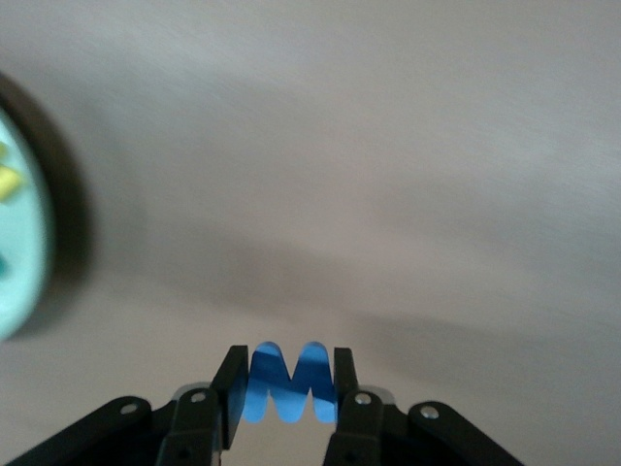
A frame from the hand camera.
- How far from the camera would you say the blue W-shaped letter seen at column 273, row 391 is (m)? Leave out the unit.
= 0.146
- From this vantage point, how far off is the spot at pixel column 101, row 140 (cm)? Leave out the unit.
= 22.5
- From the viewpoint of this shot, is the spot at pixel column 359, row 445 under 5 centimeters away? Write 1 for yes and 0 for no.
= 0
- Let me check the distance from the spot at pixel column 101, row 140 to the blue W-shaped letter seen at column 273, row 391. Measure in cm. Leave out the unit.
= 18.1
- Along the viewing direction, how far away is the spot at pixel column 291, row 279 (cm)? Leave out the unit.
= 23.0
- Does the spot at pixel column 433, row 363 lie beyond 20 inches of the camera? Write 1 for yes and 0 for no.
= 0
